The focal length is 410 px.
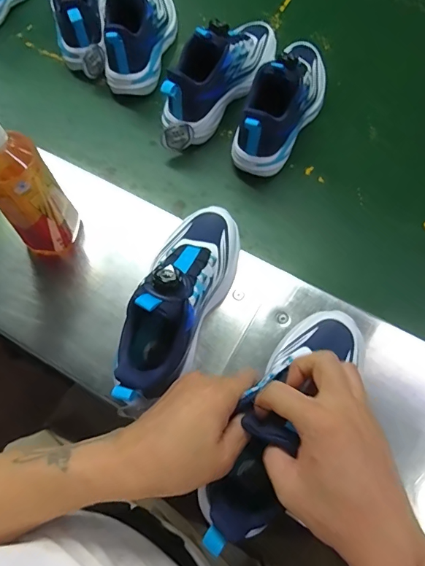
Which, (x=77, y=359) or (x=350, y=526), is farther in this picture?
(x=77, y=359)

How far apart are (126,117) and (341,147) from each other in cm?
33.3

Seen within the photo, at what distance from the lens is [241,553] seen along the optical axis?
1.478ft

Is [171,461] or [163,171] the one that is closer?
[171,461]

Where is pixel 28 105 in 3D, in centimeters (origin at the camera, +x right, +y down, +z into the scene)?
(-29.8, -28.8, 67.0)

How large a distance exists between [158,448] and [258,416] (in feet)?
0.278

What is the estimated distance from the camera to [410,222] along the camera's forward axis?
1.880 ft

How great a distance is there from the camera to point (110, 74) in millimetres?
636

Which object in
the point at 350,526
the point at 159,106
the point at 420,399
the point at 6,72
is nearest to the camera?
the point at 350,526

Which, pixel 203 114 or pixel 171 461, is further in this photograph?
pixel 203 114

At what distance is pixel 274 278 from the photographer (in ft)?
1.655

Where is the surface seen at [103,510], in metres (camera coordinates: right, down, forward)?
(-0.100, 0.208, 0.379)

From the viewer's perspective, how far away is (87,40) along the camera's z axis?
628 mm

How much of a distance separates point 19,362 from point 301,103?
633 millimetres

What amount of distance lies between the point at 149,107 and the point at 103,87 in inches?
3.52

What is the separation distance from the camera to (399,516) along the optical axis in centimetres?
26.1

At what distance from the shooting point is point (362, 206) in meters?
0.585

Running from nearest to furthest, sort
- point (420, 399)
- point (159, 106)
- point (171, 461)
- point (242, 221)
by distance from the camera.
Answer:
point (171, 461) < point (420, 399) < point (242, 221) < point (159, 106)

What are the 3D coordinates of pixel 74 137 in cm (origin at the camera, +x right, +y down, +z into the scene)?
(-21.7, -22.9, 64.9)

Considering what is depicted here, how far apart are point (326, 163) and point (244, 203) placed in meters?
0.137

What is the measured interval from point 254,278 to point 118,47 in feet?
1.255

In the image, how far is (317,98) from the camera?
2.016 feet

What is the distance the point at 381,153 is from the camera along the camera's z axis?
0.612 meters
